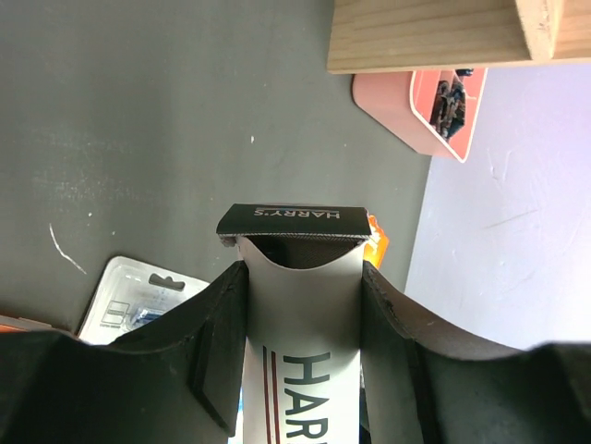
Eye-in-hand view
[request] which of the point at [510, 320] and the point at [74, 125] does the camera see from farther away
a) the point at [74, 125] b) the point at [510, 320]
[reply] b) the point at [510, 320]
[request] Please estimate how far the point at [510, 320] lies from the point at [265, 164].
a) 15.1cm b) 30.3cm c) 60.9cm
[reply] c) 60.9cm
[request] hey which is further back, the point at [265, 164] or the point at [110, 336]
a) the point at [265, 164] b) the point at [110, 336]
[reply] a) the point at [265, 164]
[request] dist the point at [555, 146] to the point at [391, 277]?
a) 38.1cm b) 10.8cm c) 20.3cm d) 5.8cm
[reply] a) 38.1cm
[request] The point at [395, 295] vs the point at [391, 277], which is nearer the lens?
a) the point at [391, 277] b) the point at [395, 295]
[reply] b) the point at [395, 295]
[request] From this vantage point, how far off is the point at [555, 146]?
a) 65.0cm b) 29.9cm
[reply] a) 65.0cm
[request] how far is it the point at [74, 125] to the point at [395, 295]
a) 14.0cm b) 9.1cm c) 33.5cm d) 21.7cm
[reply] d) 21.7cm
